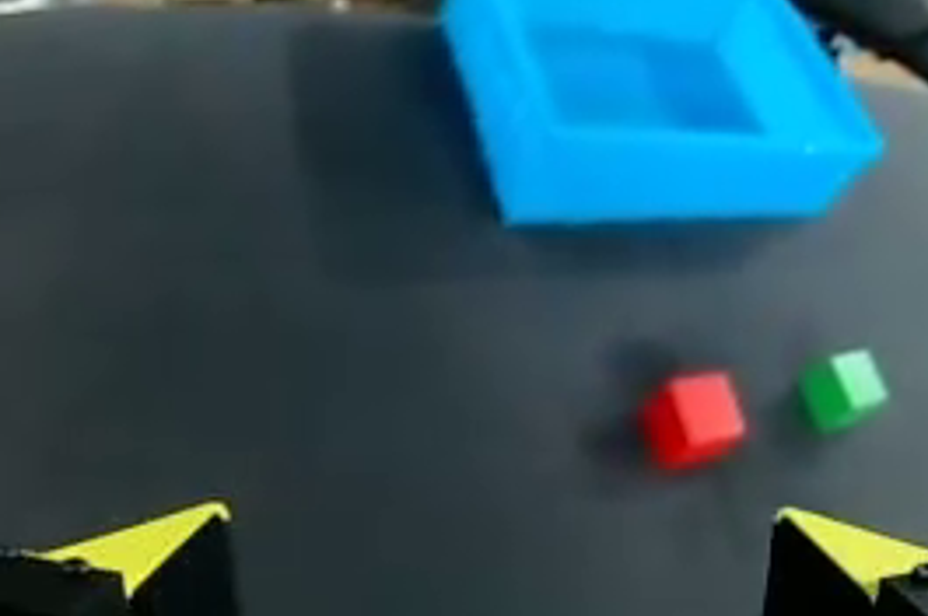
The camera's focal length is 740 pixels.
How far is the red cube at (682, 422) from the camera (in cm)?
32.5
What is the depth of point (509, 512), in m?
0.280
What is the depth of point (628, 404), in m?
0.326
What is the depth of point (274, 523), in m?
0.250
